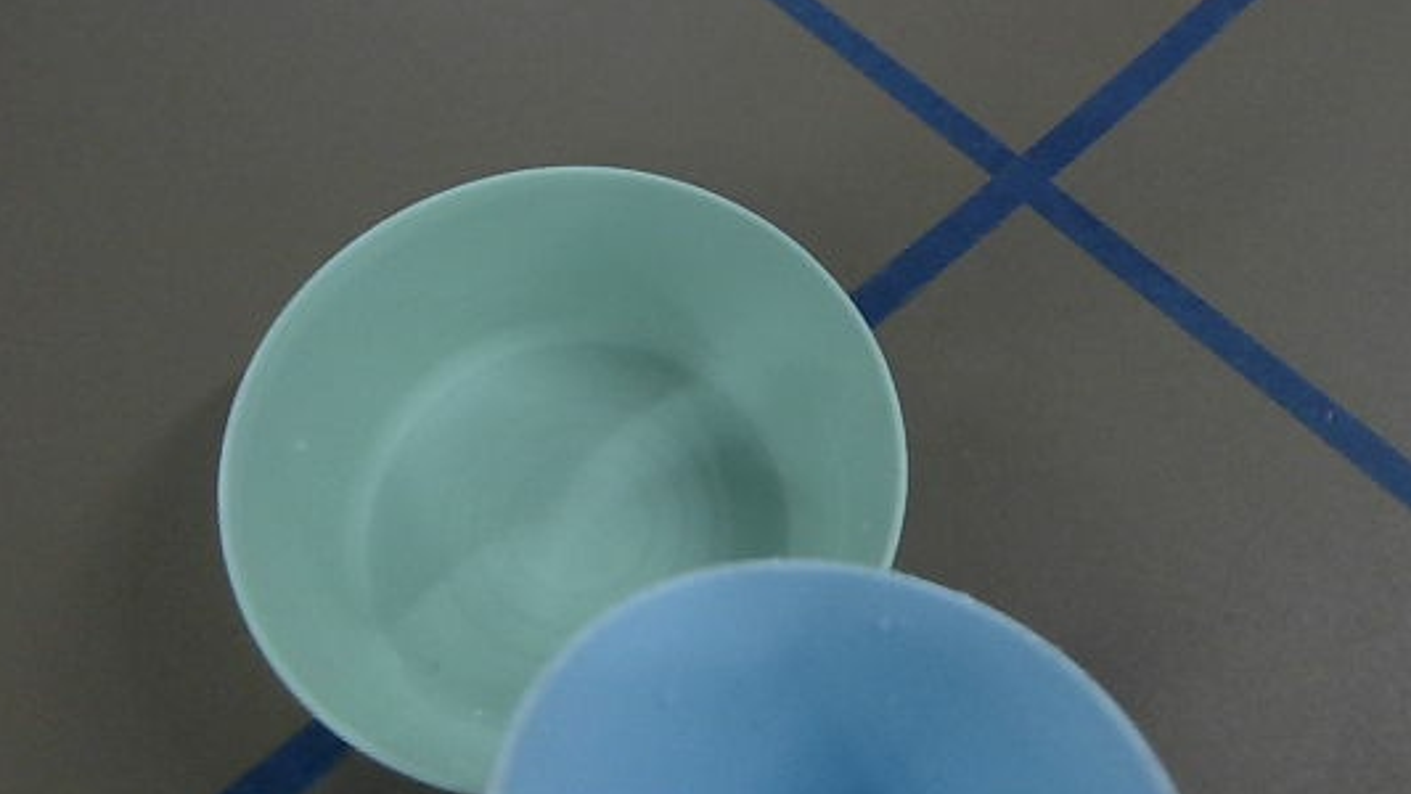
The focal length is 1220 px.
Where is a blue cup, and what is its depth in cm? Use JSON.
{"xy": [774, 731], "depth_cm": 15.9}
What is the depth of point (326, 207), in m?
0.297
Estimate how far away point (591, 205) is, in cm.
25.3
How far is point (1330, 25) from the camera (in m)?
0.337
